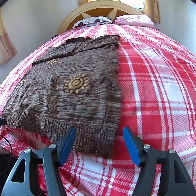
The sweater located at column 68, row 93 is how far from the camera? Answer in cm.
17.3 centimeters

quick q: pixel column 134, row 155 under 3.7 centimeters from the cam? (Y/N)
N

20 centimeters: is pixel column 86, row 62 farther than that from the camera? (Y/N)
Y

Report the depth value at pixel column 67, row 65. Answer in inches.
10.2 inches

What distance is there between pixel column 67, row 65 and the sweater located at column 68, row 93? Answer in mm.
128 millimeters

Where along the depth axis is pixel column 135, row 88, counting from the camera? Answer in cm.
15.8 centimeters

